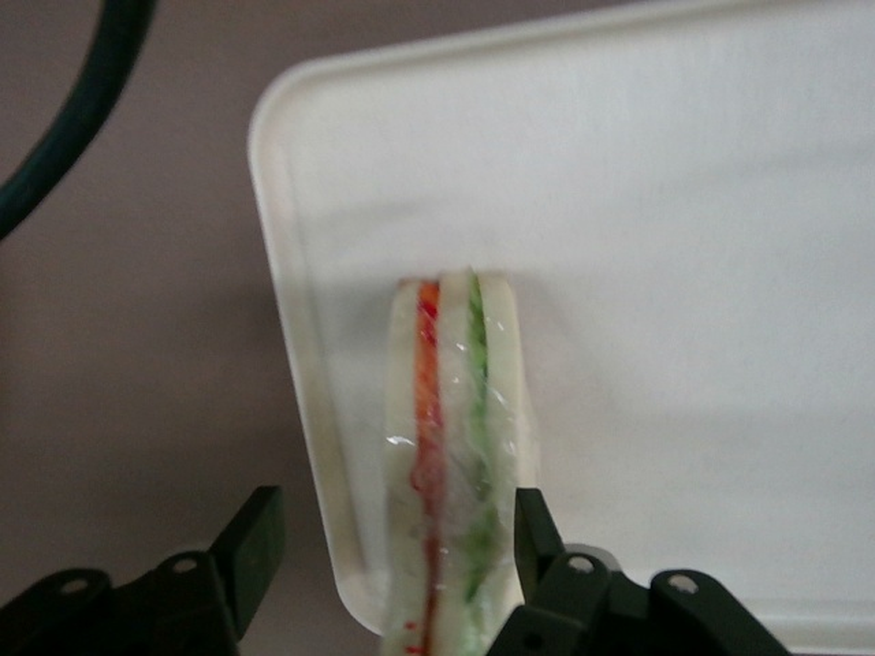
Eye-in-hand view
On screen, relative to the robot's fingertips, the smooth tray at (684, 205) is higher.
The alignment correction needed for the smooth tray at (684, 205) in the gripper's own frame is 10 centimetres right and 9 centimetres up.
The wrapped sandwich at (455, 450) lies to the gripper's right.
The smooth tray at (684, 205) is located 15 centimetres from the end effector's fingertips.
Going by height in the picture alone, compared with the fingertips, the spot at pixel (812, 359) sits higher.
